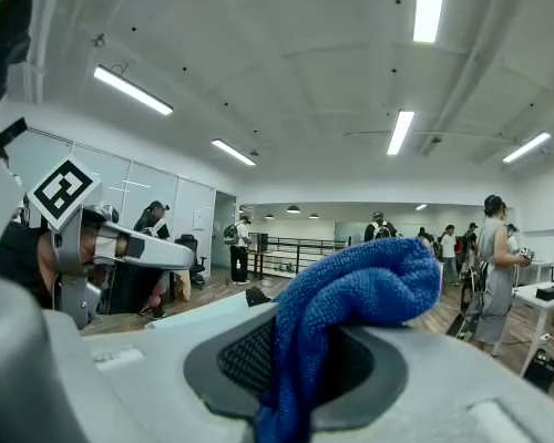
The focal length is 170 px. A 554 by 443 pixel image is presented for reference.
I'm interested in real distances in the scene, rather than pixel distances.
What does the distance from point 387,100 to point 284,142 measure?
263.2 centimetres

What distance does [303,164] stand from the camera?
4.511 m

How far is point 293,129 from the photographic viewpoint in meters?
3.562

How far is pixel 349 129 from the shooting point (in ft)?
10.427

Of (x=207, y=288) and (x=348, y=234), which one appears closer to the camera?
(x=207, y=288)

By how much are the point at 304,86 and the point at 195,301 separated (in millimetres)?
4141

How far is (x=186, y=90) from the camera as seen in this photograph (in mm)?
2445

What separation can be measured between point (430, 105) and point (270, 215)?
5590mm

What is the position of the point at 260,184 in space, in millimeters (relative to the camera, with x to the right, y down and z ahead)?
(-506, -1141, 5085)

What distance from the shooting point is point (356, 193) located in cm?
385.5

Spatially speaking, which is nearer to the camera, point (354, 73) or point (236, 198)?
point (354, 73)

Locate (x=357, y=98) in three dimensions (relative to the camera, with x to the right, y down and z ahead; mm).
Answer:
(1364, -2209, 2329)

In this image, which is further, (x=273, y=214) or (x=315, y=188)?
(x=273, y=214)

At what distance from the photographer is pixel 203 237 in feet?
13.514

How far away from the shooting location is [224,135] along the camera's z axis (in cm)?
394.5

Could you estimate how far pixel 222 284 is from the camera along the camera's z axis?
12.301 ft

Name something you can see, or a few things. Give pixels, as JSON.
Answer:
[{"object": "cloth", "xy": [341, 301]}]

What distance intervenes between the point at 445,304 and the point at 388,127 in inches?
148.77
